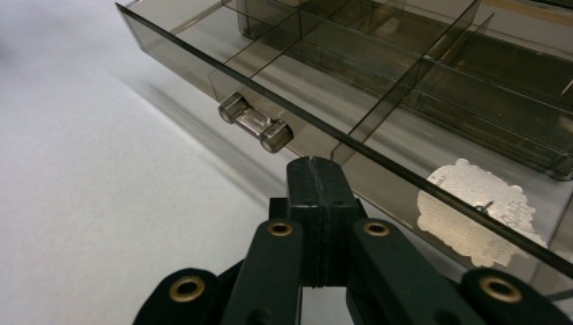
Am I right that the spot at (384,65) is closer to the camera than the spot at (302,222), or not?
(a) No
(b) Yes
a

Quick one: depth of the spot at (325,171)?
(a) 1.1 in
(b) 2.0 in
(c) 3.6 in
c

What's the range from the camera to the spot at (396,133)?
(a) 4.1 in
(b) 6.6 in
b

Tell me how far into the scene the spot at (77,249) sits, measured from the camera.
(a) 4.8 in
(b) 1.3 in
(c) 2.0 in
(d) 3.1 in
a

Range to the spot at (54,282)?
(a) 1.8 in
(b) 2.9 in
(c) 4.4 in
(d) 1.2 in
c

